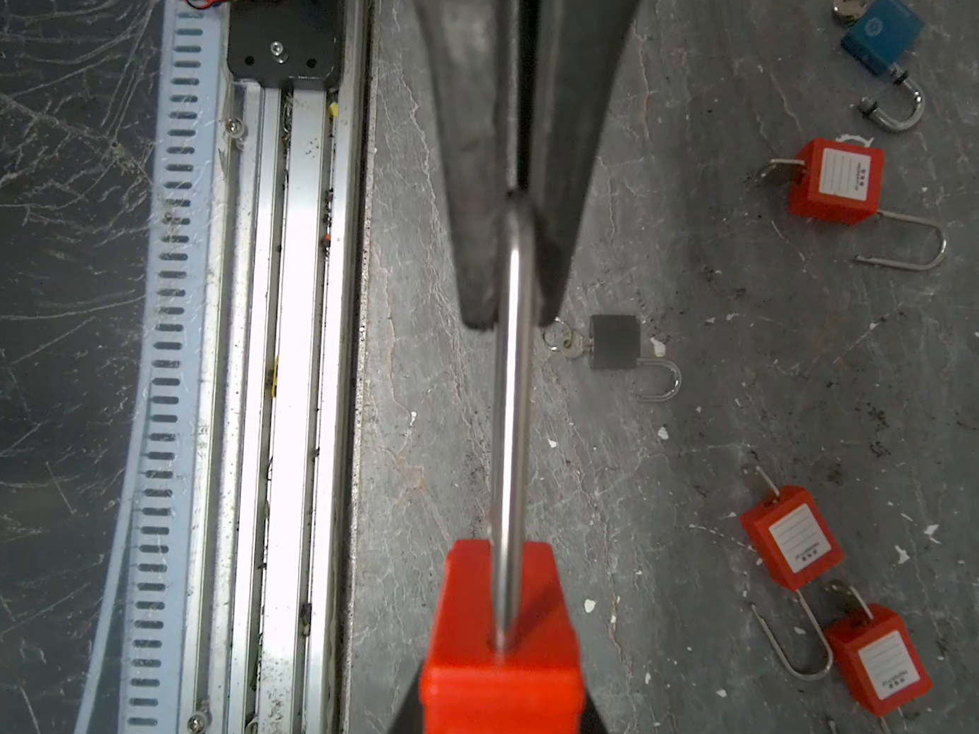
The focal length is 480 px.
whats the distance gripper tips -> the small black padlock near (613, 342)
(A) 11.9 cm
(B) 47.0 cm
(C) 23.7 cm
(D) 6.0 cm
C
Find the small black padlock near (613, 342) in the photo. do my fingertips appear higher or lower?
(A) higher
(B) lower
B
